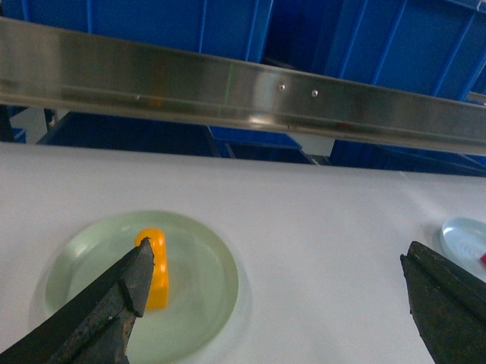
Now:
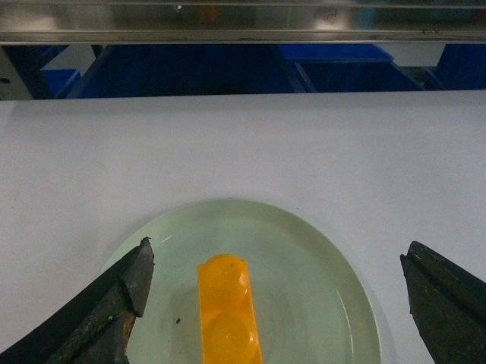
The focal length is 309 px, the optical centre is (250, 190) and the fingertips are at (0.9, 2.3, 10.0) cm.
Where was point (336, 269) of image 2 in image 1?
[222, 253]
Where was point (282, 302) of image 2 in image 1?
[186, 270]
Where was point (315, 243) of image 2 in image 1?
[211, 239]
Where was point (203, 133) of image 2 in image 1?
[143, 175]
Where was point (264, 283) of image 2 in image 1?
[175, 259]
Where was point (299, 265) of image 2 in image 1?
[199, 251]
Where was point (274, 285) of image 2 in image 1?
[181, 261]
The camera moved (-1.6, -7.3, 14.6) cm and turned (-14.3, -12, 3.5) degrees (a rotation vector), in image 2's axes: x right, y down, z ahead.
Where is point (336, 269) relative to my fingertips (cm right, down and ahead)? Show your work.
Match in image 1: (222, 253)
Lens distortion: small
Without the rotation = (222, 253) rotated by (14.3, 12, -3.5) degrees = (289, 174)
Shift in y = 174 - 269 = -95 px
Pixels from centre = 174 - 190 = -16 px
Depth = (focal length * move down - pixels from centre * move ahead) / shift = (309 * (-7.3) - (-16) * 14.6) / (-95) = (-2255.7 - (-233.6)) / (-95) = -2022.1 / (-95) = 21.3 cm
Right of the camera = (x - centre x) * depth / focal length = (336 - 250) * 21.3 / 309 = 5.9 cm
Down from the camera = (y - centre y) * depth / focal length = (269 - 190) * 21.3 / 309 = 5.4 cm
From the fingertips = (right, down, depth) - fingertips = (5.9, 5.4, 21.3) - (0.9, 2.3, 10.0) = (5.0, 3.1, 11.3) cm
Between the fingers? no
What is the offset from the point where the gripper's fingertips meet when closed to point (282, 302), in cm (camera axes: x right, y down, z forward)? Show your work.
Match in image 1: (186, 270)
Lens distortion: small
Without the rotation = (186, 270) rotated by (14.3, 12, -3.5) degrees = (255, 192)
Shift in y = 192 - 302 = -110 px
Pixels from centre = 192 - 190 = 2 px
Depth = (focal length * move down - pixels from centre * move ahead) / shift = (309 * (-7.3) - 2 * 14.6) / (-110) = (-2255.7 - 29.2) / (-110) = -2284.9 / (-110) = 20.8 cm
Right of the camera = (x - centre x) * depth / focal length = (282 - 250) * 20.8 / 309 = 2.2 cm
Down from the camera = (y - centre y) * depth / focal length = (302 - 190) * 20.8 / 309 = 7.5 cm
From the fingertips = (right, down, depth) - fingertips = (2.2, 7.5, 20.8) - (0.9, 2.3, 10.0) = (1.3, 5.2, 10.8) cm
Between the fingers? no
